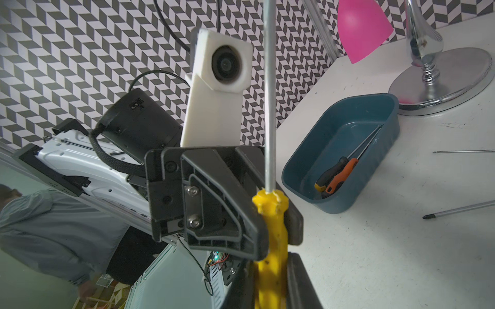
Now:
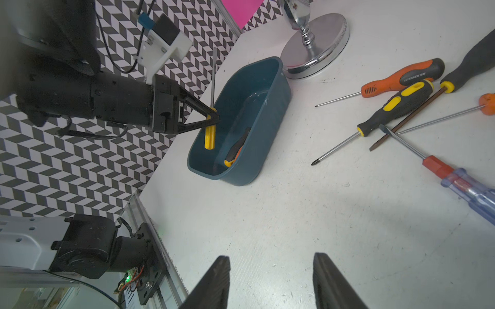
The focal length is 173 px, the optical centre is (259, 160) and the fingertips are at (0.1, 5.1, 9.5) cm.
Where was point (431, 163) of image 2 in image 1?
out of view
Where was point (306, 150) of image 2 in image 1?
[416, 199]
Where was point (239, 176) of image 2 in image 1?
[332, 205]
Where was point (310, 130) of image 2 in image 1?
[424, 178]
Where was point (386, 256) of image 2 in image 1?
out of view
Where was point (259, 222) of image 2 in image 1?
[347, 257]
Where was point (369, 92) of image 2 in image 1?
out of view
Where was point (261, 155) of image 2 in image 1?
[357, 189]
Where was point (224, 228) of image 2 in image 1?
[306, 248]
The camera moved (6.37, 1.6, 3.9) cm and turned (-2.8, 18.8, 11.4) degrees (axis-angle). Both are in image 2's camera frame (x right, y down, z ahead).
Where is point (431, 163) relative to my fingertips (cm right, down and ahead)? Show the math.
In image 1: out of view, so can't triangulate
Depth ≈ 16.3 cm
Right of the camera = (x − centre x) × depth ÷ focal length = (431 − 259) × 16.3 ÷ 173 = 16.2 cm
Down from the camera = (y − centre y) × depth ÷ focal length = (163 − 160) × 16.3 ÷ 173 = 0.3 cm
Offset = (right, down, depth) − fingertips = (16.2, 0.3, 16.3) − (0.1, 5.1, 9.5) = (16.1, -4.8, 6.8) cm
Would closing now pinch that exact spot? no
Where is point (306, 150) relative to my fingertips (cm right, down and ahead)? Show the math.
In image 1: (416, 199)
Lens distortion: small
Corrected for the turn = (416, 199) rotated by (2.8, -18.8, -11.4) degrees = (336, 163)
Shift in x = 336 − 306 = 30 px
Pixels from centre = 336 − 259 = 77 px
Depth = (focal length × move right − pixels from centre × move ahead) ÷ shift = (173 × 6.37 − 77 × 3.9) ÷ 30 = (1102.01 − 300.3) ÷ 30 = 801.71 ÷ 30 = 26.7 cm
Right of the camera = (x − centre x) × depth ÷ focal length = (306 − 259) × 26.7 ÷ 173 = 7.3 cm
Down from the camera = (y − centre y) × depth ÷ focal length = (150 − 160) × 26.7 ÷ 173 = -1.5 cm
Offset = (right, down, depth) − fingertips = (7.3, -1.5, 26.7) − (0.1, 5.1, 9.5) = (7.2, -6.6, 17.2) cm
Would closing now pinch that exact spot? no
